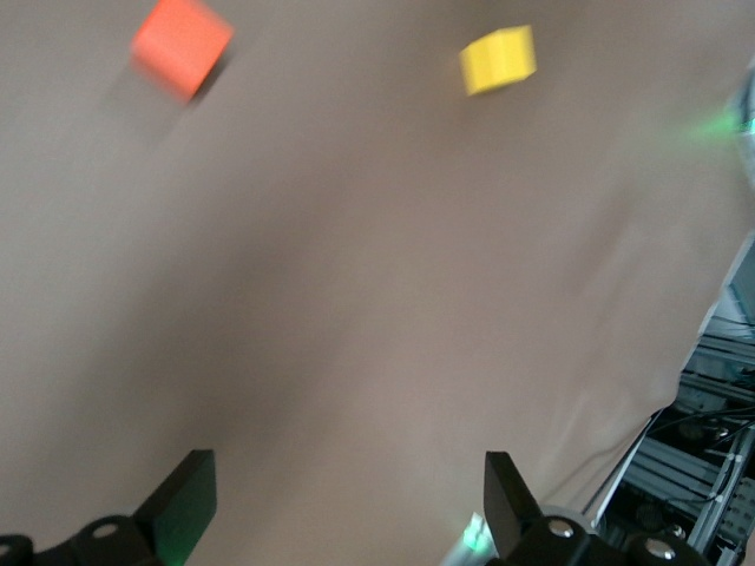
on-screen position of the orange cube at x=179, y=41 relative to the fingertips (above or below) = above
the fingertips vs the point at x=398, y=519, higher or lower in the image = higher
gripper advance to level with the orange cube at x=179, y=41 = 19.9 cm
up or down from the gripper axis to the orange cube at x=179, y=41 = up
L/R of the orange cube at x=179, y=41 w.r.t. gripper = left
